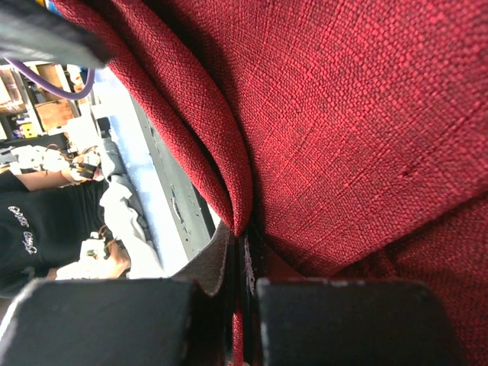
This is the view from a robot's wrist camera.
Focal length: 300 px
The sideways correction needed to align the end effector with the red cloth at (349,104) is 1 inch right.
